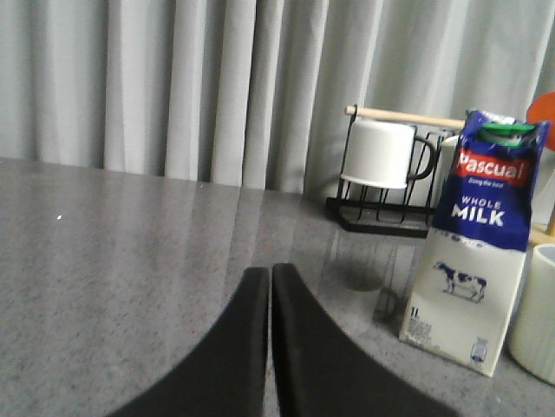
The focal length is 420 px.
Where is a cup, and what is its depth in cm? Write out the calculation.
Location: (378, 151)
Edge pixels: (384, 187), (395, 123)
Apparent span = √((395 − 384)² + (187 − 123)²) = 65 px
Actual span ≈ 9.0 cm
Depth = focal length × actual span ÷ apparent span = 420 × 9.0 ÷ 65 = 58.2 cm
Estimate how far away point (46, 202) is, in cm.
56.3
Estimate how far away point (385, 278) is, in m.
0.492
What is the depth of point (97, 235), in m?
0.488
